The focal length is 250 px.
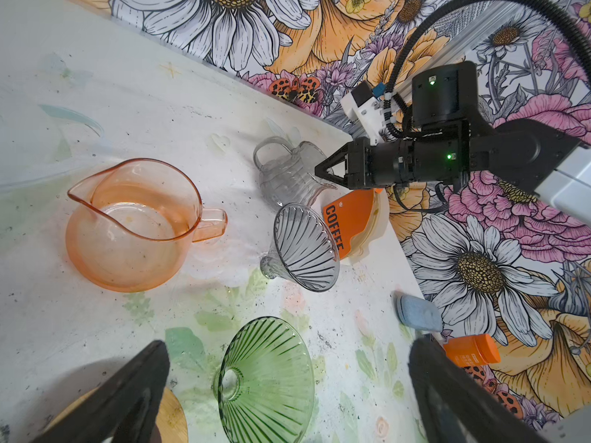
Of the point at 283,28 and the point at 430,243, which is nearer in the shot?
the point at 283,28

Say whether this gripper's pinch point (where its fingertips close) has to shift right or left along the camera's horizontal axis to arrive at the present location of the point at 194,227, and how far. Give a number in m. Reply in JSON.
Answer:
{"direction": "left", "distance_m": 0.084}

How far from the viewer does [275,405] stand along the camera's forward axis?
23.4 centimetres

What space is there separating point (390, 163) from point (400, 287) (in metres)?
0.37

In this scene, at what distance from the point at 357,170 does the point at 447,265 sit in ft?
1.69

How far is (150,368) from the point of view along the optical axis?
0.272 ft

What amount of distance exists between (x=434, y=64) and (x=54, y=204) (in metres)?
0.87

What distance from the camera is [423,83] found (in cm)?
30.2

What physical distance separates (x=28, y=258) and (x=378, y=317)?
50.1cm

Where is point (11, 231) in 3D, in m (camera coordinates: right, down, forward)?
(-0.233, 0.007, 0.199)

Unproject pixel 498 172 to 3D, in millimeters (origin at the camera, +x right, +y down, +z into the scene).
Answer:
(219, -50, 273)

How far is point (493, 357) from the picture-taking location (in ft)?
1.67

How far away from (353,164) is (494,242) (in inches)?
19.80

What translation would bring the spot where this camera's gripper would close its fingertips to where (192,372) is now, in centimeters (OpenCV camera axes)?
(-9.7, 8.9, 14.9)

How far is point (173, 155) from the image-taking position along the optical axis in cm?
33.3

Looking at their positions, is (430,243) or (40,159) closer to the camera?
(40,159)

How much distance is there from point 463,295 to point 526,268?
14.8cm

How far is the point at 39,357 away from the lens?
0.601 ft

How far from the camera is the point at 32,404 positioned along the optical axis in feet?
0.57

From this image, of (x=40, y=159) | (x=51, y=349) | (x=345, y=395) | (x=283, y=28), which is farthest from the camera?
(x=283, y=28)

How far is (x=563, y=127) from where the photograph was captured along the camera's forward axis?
543mm

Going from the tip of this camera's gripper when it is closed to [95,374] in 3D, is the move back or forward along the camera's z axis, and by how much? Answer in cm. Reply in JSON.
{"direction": "forward", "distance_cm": 10.4}

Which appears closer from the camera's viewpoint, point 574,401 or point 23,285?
point 23,285

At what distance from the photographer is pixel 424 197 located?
738mm

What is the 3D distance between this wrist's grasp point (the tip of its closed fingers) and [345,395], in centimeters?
32.9

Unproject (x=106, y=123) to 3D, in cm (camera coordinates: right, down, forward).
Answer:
(-22.6, -11.0, 29.0)

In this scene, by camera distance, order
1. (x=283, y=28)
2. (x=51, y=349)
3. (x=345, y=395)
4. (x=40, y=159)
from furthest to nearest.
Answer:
(x=283, y=28), (x=345, y=395), (x=40, y=159), (x=51, y=349)
